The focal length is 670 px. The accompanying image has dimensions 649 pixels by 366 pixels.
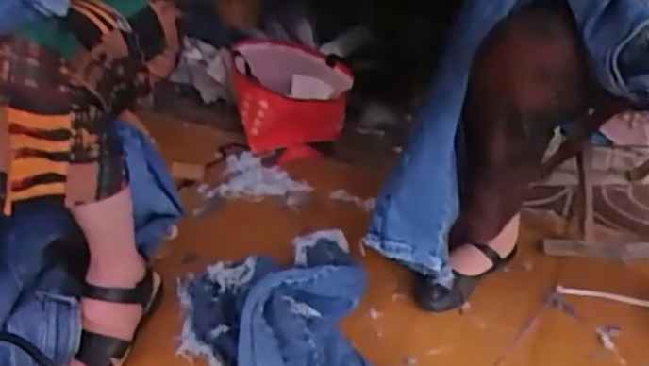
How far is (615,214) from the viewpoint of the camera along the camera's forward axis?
1.46 meters

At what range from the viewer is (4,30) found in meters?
0.72

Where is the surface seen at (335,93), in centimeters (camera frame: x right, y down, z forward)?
(3.0, -24.5, 183.1)

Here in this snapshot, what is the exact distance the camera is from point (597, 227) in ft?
4.42

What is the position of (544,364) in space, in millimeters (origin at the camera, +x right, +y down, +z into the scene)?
(331, 273, 999)

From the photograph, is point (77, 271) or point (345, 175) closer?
point (77, 271)

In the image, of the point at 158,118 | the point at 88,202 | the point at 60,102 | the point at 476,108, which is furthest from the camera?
the point at 158,118

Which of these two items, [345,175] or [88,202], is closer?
[88,202]

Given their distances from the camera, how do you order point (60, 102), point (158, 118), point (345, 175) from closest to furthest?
point (60, 102), point (345, 175), point (158, 118)

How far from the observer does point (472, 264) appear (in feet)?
3.72

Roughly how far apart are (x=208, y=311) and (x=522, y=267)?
1.891ft

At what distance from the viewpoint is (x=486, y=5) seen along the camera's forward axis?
1.03 m

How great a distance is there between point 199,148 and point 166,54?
62.7cm

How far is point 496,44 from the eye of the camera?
3.210 feet

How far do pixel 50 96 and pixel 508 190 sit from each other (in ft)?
2.00

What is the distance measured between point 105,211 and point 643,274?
3.023ft

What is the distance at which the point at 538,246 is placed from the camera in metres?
1.31

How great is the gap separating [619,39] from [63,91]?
2.225 ft

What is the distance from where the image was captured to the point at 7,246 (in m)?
0.97

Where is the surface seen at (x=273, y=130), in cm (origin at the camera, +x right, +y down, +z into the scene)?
(-13.0, -13.2, 167.8)

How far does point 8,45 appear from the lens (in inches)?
28.33

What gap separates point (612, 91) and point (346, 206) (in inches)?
25.96

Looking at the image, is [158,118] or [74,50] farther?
[158,118]
